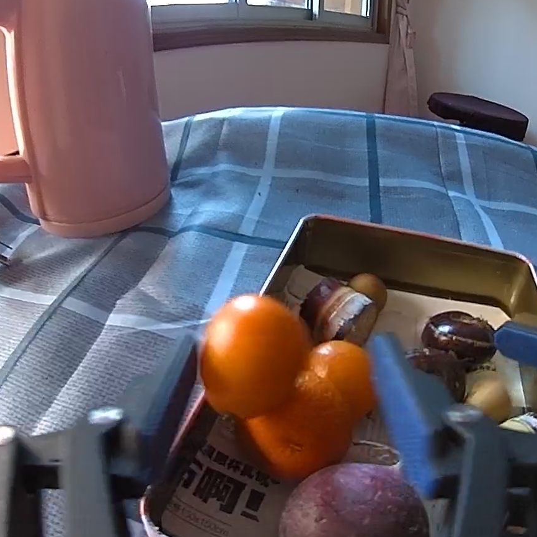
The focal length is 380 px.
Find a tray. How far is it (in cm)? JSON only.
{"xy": [213, 498], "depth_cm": 12.3}
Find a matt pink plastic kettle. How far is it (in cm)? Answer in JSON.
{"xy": [89, 162], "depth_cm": 27.3}
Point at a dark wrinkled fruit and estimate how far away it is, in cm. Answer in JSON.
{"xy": [441, 363], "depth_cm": 16.0}
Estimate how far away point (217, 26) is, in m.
1.131
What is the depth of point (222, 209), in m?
0.323
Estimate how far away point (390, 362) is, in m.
0.100
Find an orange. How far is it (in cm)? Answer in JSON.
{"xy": [255, 346], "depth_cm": 10.7}
